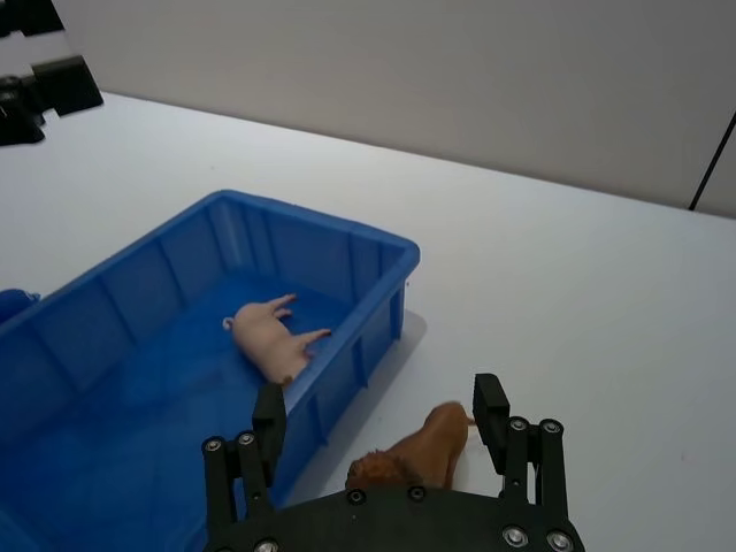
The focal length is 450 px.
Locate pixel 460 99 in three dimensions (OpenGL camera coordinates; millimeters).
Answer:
(105, 197, -501)

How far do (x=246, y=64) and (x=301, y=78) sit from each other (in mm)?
93

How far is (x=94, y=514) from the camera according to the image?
237 millimetres

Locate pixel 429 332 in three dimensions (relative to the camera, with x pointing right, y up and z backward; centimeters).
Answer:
(4.6, -4.1, -33.1)

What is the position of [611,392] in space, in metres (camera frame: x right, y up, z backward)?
(0.156, -0.074, -0.286)

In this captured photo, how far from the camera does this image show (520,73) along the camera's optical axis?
17.93 inches

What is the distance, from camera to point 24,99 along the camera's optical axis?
0.556 feet

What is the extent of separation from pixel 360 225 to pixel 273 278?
0.344 feet

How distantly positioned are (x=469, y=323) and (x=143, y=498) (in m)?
0.235

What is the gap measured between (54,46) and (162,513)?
85.5 cm

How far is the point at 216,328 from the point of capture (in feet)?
1.102

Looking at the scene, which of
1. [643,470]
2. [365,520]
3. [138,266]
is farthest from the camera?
[138,266]

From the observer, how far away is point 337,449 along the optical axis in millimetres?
265

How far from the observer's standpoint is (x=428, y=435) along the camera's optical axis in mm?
212

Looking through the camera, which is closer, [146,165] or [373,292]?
[373,292]

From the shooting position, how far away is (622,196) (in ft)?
1.549

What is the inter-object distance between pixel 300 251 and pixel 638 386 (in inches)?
9.77

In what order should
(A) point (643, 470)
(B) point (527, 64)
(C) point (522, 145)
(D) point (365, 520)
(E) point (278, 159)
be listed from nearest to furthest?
(D) point (365, 520)
(A) point (643, 470)
(B) point (527, 64)
(C) point (522, 145)
(E) point (278, 159)

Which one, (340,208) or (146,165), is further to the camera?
(146,165)

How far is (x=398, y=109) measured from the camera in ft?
1.794

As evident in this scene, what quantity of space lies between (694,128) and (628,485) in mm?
337

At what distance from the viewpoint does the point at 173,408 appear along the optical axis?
285 mm

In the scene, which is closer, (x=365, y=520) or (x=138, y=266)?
(x=365, y=520)
